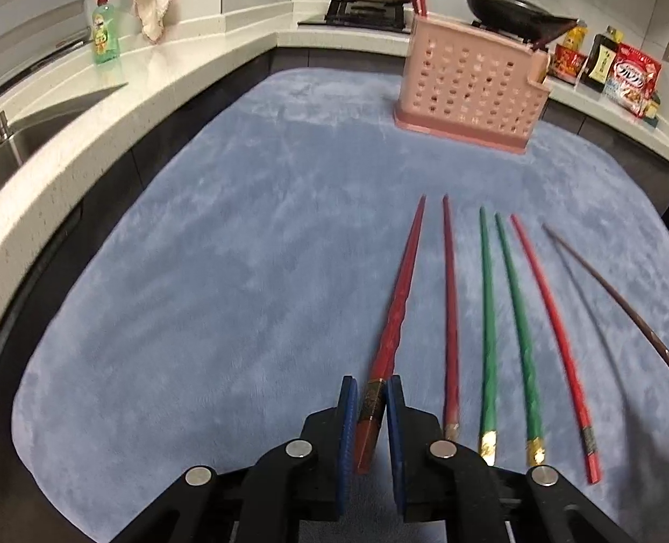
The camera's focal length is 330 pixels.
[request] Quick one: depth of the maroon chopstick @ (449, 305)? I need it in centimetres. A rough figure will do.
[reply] About 20 centimetres.
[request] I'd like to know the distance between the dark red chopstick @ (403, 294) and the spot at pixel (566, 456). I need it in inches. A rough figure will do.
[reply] Roughly 6 inches in a straight line.
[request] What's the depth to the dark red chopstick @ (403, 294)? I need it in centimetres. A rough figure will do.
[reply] Somewhere near 21 centimetres.
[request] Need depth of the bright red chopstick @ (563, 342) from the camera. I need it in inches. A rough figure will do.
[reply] I'd estimate 7 inches.
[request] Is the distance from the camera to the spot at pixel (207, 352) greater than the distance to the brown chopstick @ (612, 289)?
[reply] Nope.
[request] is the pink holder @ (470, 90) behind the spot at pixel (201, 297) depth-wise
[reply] Yep.
